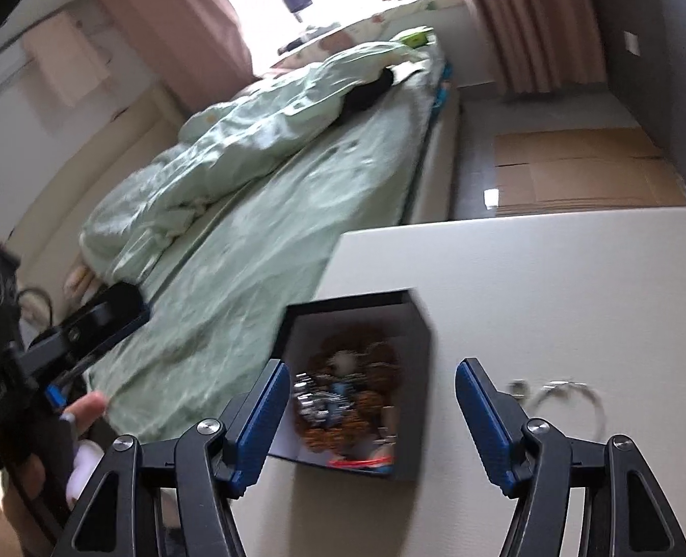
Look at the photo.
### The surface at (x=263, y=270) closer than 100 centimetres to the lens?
yep

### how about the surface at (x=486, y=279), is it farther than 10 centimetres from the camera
yep

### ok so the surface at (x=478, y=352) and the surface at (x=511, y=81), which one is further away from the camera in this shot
the surface at (x=511, y=81)

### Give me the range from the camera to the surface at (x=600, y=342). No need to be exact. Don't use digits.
fifteen centimetres

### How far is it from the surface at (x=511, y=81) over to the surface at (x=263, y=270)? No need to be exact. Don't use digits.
one hundred forty-eight centimetres

